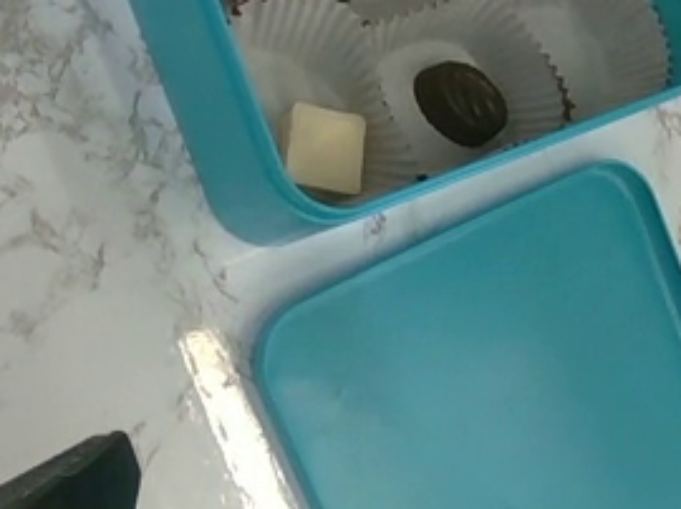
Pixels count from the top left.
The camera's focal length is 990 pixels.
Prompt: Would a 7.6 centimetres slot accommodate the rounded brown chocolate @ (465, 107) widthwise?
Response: yes

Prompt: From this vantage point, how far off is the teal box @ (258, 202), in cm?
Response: about 29.6 centimetres

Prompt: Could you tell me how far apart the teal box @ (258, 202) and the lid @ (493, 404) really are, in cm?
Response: about 12.9 centimetres

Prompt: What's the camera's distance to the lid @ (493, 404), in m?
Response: about 0.377 metres

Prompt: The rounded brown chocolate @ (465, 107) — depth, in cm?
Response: about 36.2 centimetres

